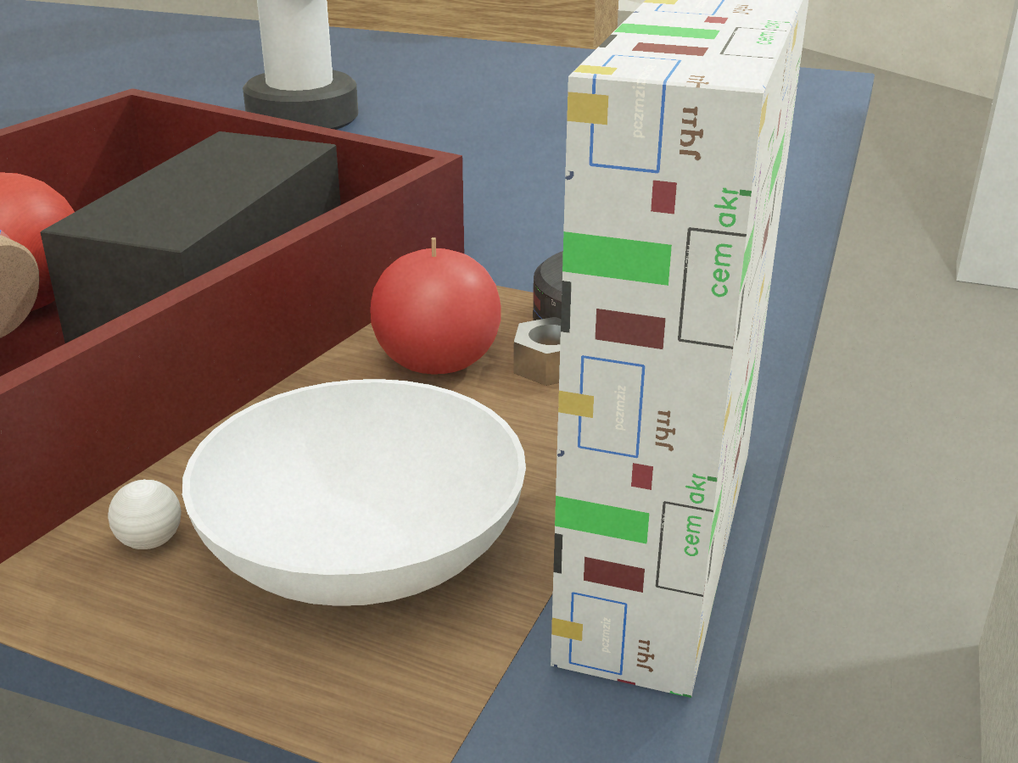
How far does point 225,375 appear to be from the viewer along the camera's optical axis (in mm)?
575

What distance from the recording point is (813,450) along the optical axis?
6.228 feet

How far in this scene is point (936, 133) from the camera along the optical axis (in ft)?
11.174

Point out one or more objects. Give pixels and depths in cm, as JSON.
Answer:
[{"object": "box", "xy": [663, 321], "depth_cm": 34.2}]

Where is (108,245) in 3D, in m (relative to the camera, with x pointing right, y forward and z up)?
(-0.214, 0.595, 0.073)

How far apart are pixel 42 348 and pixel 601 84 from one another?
17.62 inches

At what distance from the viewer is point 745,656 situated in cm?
147.4

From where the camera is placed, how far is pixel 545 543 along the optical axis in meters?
0.493

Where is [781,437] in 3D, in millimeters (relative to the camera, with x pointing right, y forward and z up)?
(140, 570, -29)

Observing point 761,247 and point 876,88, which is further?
point 876,88

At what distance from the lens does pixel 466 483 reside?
50.9cm

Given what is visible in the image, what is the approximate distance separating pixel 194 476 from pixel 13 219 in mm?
259

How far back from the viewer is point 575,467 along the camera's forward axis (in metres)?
0.379

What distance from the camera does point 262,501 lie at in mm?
501

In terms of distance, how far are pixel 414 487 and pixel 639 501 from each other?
0.552ft

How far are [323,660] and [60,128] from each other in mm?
521

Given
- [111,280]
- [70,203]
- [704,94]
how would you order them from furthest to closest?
[70,203] > [111,280] > [704,94]

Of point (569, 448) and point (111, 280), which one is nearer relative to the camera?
point (569, 448)
